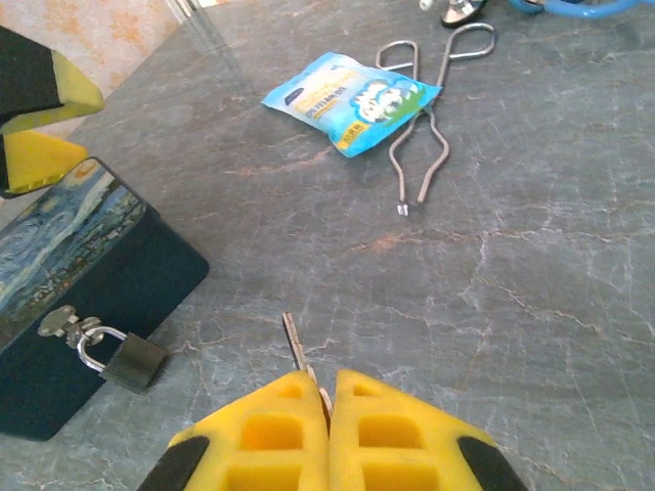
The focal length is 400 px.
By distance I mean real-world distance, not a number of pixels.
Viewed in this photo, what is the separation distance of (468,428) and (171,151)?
435 mm

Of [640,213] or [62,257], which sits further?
[62,257]

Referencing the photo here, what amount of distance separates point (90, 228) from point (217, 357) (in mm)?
119

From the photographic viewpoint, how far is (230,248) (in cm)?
31.3

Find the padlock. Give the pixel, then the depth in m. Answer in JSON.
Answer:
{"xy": [133, 360], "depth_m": 0.254}

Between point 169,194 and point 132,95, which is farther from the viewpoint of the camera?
point 132,95

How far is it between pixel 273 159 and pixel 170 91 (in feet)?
0.865

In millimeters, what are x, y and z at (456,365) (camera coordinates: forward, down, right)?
(202, 63, 64)

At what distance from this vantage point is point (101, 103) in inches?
10.62

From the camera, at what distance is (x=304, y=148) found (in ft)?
1.144

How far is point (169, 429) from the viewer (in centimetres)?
24.3

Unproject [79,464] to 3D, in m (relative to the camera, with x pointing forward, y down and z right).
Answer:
(0.253, 0.142, -0.161)

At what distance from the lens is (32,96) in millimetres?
229

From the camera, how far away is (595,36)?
11.64 inches

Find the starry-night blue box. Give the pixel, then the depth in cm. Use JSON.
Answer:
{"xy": [72, 276], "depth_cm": 23.9}

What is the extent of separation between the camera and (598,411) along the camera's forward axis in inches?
6.70

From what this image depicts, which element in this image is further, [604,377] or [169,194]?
[169,194]

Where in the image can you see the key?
(296,346)

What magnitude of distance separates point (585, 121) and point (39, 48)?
0.343 metres

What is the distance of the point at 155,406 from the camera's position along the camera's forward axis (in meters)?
0.256
